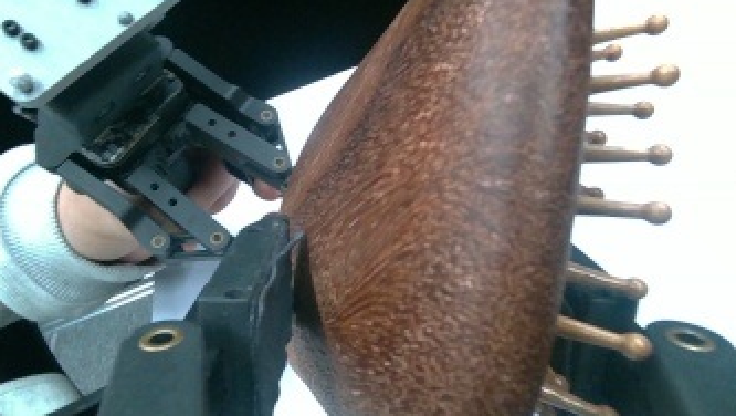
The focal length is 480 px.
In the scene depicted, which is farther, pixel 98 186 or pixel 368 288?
pixel 98 186

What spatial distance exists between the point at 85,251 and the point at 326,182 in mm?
223

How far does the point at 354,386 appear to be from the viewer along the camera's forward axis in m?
0.074

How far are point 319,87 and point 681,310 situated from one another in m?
0.348

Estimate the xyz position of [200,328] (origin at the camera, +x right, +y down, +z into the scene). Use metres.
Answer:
(-0.025, 0.018, 0.069)

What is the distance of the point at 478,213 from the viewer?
0.061 meters

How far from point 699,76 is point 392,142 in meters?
0.362

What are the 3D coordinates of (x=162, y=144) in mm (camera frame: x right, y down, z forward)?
(-86, -26, 199)

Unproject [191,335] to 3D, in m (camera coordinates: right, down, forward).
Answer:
(-0.025, 0.018, 0.067)

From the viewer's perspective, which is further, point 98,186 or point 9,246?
point 9,246

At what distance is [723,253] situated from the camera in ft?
0.785

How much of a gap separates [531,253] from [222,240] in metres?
0.144

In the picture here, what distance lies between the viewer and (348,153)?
0.262 ft

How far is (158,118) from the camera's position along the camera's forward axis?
18.9 centimetres

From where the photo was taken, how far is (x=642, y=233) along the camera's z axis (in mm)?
259

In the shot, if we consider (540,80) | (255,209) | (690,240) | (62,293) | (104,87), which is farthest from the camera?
(255,209)

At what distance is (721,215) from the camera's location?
255 millimetres

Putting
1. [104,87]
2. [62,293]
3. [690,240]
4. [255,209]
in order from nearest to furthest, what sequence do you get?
[104,87] → [690,240] → [62,293] → [255,209]

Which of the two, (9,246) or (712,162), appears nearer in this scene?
(9,246)

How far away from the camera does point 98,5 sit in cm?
14.6

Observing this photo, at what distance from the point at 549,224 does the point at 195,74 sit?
0.176 m

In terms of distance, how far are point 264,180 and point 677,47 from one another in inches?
13.47

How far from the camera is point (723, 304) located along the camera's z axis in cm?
22.0
